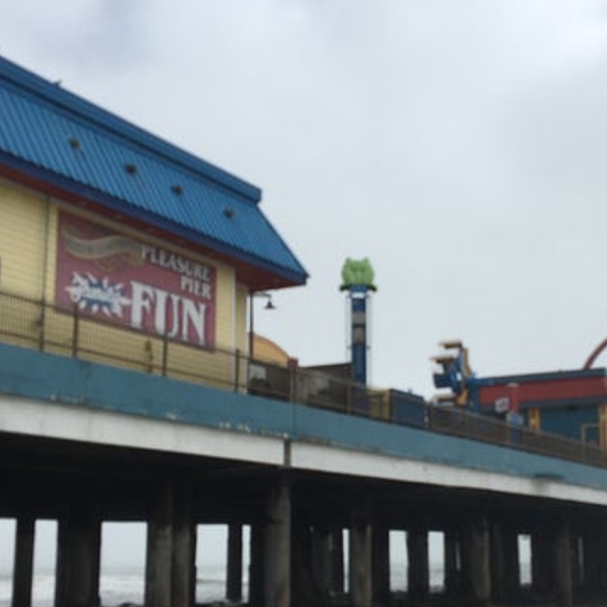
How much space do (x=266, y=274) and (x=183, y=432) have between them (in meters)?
5.95

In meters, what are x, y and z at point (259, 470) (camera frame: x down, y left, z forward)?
(3.02, 0.79, 18.55)

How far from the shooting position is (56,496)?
898 inches

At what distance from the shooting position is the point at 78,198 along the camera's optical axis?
1686cm

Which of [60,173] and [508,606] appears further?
[508,606]

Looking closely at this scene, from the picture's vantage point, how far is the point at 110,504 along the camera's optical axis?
26.3 m

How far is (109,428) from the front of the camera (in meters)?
14.3

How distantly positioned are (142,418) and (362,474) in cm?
639

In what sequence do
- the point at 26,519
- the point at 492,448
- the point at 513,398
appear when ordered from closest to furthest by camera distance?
the point at 492,448 < the point at 26,519 < the point at 513,398

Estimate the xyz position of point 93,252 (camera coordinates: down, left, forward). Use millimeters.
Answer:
(-826, 3460, 17441)

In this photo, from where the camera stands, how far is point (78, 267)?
17.1 m

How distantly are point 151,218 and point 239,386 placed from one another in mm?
3201

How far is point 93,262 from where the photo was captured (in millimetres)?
17415

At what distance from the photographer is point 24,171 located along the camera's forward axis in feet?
51.4

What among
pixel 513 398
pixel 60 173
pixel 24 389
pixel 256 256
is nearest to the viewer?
pixel 24 389

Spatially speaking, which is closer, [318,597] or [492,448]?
[492,448]

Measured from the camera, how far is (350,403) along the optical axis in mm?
20103

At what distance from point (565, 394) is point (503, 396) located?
2556mm

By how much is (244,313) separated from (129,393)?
6623 mm

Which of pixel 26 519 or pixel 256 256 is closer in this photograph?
pixel 256 256

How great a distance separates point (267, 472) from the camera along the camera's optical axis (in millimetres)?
18805

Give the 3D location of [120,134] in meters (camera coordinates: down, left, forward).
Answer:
(-2.91, 3.14, 18.31)

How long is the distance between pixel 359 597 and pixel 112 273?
30.8 ft
